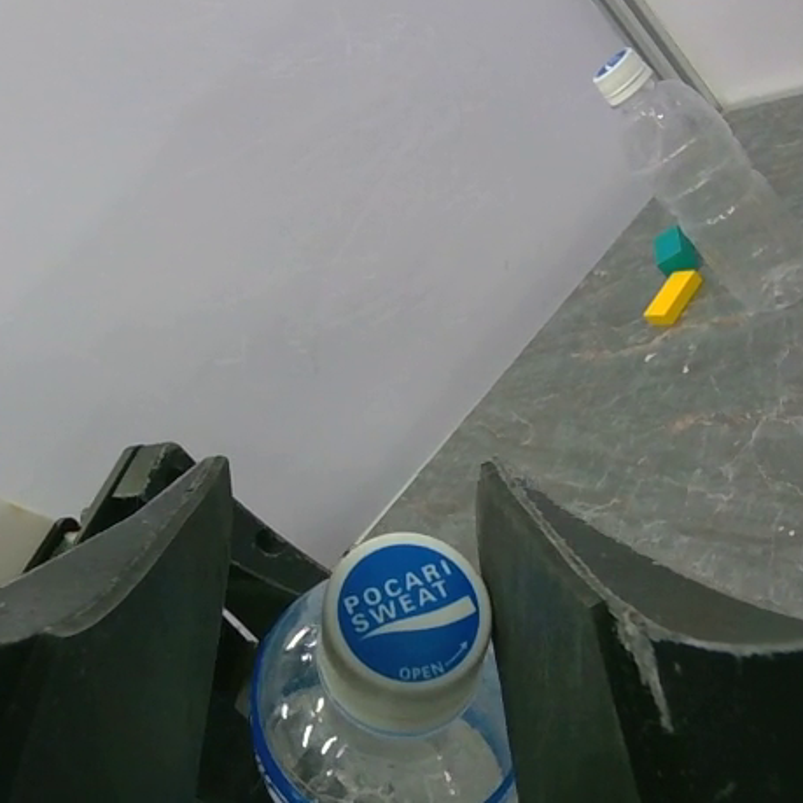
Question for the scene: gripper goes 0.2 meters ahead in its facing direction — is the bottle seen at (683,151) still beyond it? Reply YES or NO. YES
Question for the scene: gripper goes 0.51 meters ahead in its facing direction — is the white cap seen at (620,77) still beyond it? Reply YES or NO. NO
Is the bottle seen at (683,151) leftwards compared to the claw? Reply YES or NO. NO
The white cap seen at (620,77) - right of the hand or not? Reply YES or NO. YES
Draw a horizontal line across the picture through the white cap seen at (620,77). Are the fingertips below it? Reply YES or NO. YES
